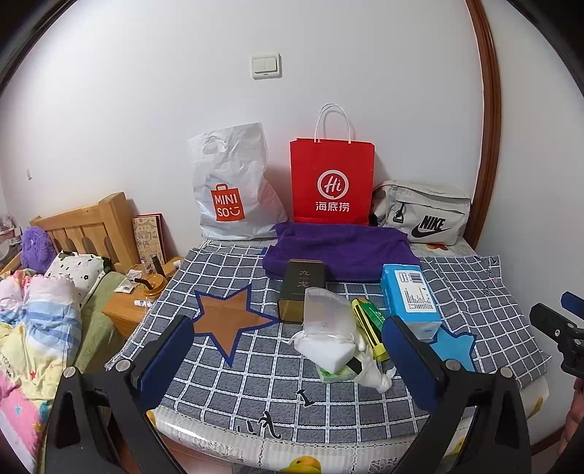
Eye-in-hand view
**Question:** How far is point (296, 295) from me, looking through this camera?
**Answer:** Around 37.7 centimeters.

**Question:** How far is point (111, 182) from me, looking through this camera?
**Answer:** Around 75.1 centimeters.

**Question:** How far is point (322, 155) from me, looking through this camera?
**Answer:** Around 55.0 centimeters.

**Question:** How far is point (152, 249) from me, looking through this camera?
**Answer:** Around 84.8 centimeters.

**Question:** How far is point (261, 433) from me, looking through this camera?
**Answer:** Around 22.7 centimeters.

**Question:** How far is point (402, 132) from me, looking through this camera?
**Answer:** Around 58.3 centimeters.

